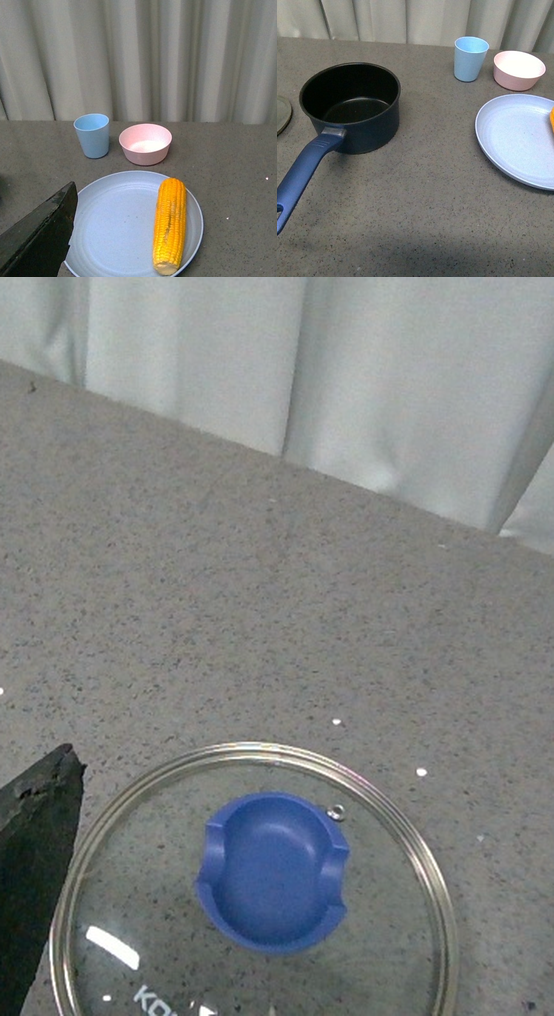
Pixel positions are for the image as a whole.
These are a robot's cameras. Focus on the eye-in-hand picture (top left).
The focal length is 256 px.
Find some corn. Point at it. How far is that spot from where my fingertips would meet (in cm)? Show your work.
Where the fingertips would meet: pixel (175, 188), depth ≈ 10.0 cm
Corn: pixel (168, 224), depth ≈ 36.9 cm
Ahead = object depth - fingertip depth = 36.9 - 10.0 = 26.9 cm
Right of the fingertips ≈ 1.1 cm
Down from the fingertips ≈ 11.4 cm
Straight-line distance = √(ahead² + right² + down²) = √(26.9² + 1.1² + 11.4²) = 29.2 cm
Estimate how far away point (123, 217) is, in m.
0.436
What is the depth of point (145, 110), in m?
0.741
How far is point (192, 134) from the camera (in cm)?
69.5
